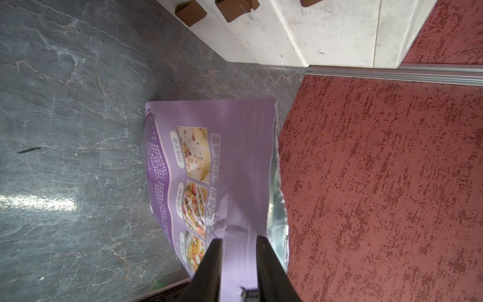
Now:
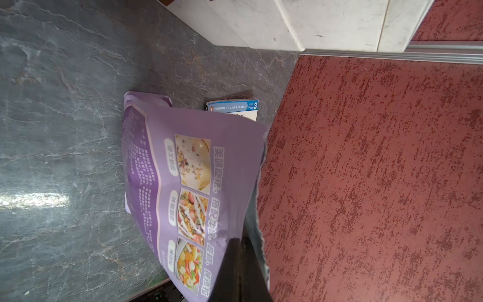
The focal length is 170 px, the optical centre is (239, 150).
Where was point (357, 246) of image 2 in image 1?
[364, 265]
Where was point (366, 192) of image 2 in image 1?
[372, 208]
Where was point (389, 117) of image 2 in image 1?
[393, 134]
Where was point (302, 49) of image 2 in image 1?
[306, 65]
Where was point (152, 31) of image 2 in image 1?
[175, 47]
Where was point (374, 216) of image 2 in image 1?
[382, 233]
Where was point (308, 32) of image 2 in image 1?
[311, 49]
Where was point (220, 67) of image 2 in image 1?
[232, 81]
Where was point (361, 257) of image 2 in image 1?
[369, 277]
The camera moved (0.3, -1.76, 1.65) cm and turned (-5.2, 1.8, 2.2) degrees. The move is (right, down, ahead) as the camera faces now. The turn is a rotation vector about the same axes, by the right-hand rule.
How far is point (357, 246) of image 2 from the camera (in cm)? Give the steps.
Match in image 1: (364, 265)
Lens distortion: small, but non-square pixels can throw off triangulation
Estimated depth ≈ 45.5 cm
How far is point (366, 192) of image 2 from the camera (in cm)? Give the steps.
Match in image 1: (372, 208)
Lens distortion: small
Corrected for the turn = (372, 208) rotated by (5.2, -1.8, -2.2) degrees = (362, 185)
Shift in y = 185 - 192 = -7 px, too small to triangulate
Estimated depth ≈ 46.8 cm
